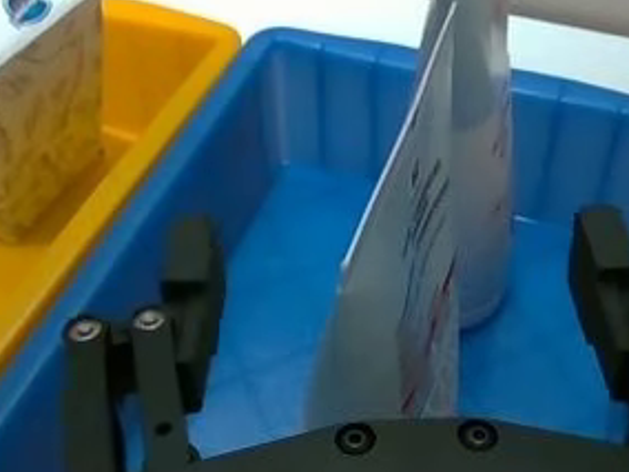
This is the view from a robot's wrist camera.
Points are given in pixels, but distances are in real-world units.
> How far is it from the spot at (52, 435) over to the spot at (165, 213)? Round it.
8 centimetres
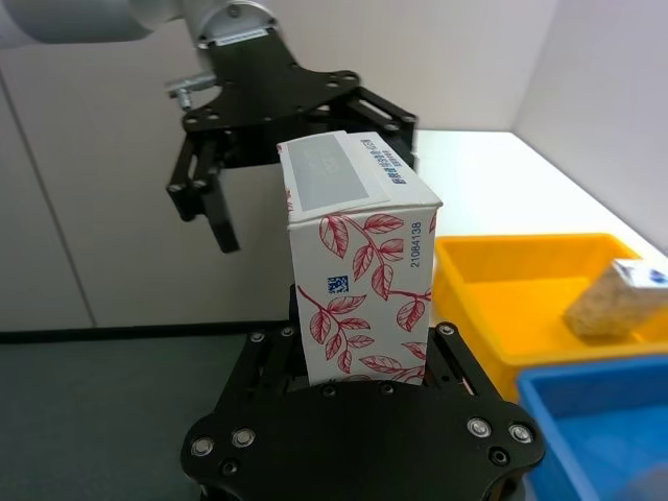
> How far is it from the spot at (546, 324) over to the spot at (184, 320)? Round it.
100 centimetres
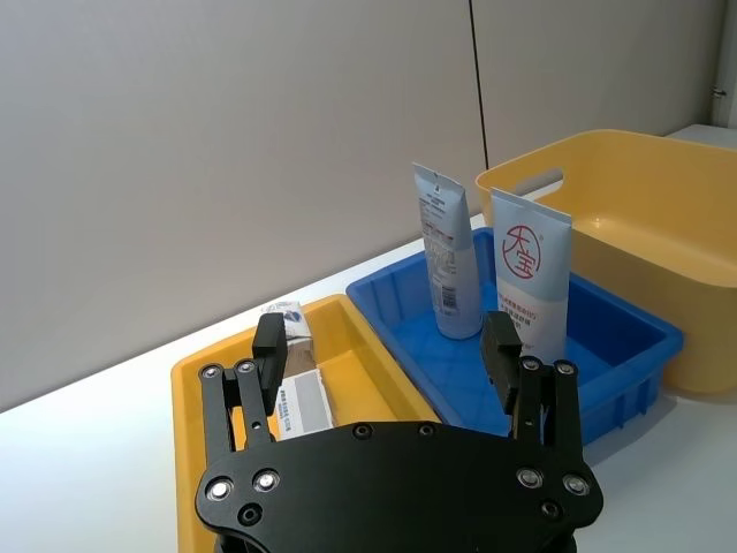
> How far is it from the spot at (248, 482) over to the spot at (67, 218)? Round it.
48 centimetres
